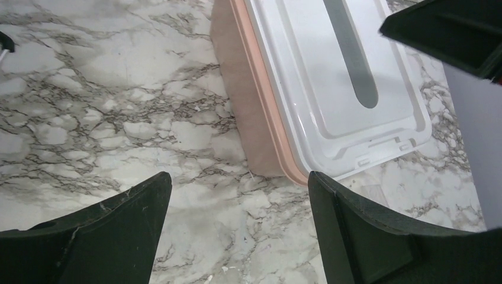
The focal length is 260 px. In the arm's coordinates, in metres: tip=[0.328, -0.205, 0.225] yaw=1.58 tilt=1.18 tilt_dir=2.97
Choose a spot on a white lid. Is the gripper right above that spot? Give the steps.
White lid: at (347, 136)
Spot straight below the gripper: (181, 199)
Offset right in the image ≈ 0.138 m
Offset up in the image ≈ 0.057 m
Image right, in the arm's axes = (cos(yaw), sin(yaw)) = (cos(1.58), sin(1.58)) = (-0.009, 1.000)
Image up, in the arm's axes = (-sin(yaw), cos(yaw)) = (-1.000, -0.009)
Move = offset right × image right + offset up × image up = 0.138 × (-0.009, 1.000) + 0.057 × (-1.000, -0.009) = (-0.058, 0.137) m
Goal = tip + move = (0.328, -0.205) + (-0.058, 0.137) = (0.270, -0.068) m
Length of the move = √((-0.058)² + 0.137²) = 0.149 m
Lined up (within 0.02 m)? 0.149 ≥ 0.02, so no
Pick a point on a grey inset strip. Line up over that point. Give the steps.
Grey inset strip: at (356, 63)
Spot straight below the gripper: (181, 199)
Offset right in the image ≈ 0.159 m
Offset up in the image ≈ 0.146 m
Image right, in the arm's axes = (cos(yaw), sin(yaw)) = (cos(1.58), sin(1.58)) = (-0.009, 1.000)
Image up, in the arm's axes = (-sin(yaw), cos(yaw)) = (-1.000, -0.009)
Move = offset right × image right + offset up × image up = 0.159 × (-0.009, 1.000) + 0.146 × (-1.000, -0.009) = (-0.147, 0.158) m
Goal = tip + move = (0.328, -0.205) + (-0.147, 0.158) = (0.181, -0.047) m
Length of the move = √((-0.147)² + 0.158²) = 0.216 m
Lined up already (within 0.02 m)? 0.216 ≥ 0.02, so no
